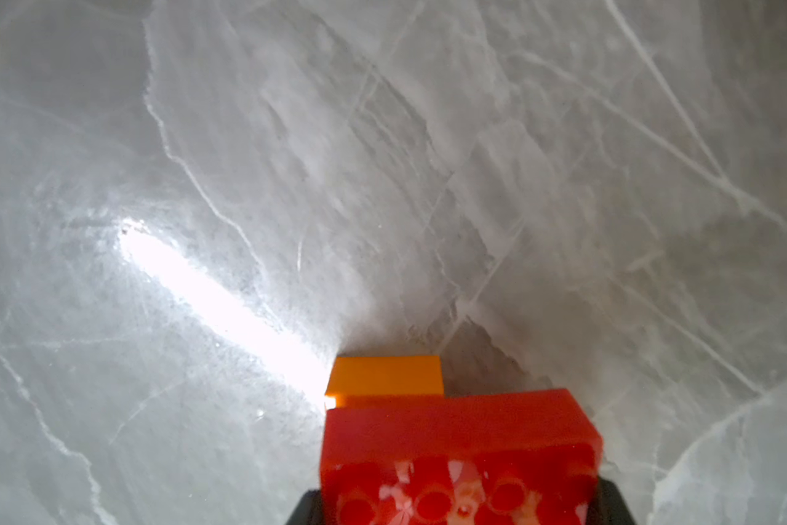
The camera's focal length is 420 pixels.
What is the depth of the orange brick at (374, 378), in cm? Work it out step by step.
Actual span ≈ 3.2 cm
Endpoints: (329, 383), (442, 371)
Apparent span = √((442 - 329)² + (383 - 371)²) = 114 px
Distance from the camera = focal length × actual span / apparent span = 420 × 3.2 / 114 = 11.8 cm
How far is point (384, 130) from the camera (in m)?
0.107
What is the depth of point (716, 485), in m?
0.149
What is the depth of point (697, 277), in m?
0.123
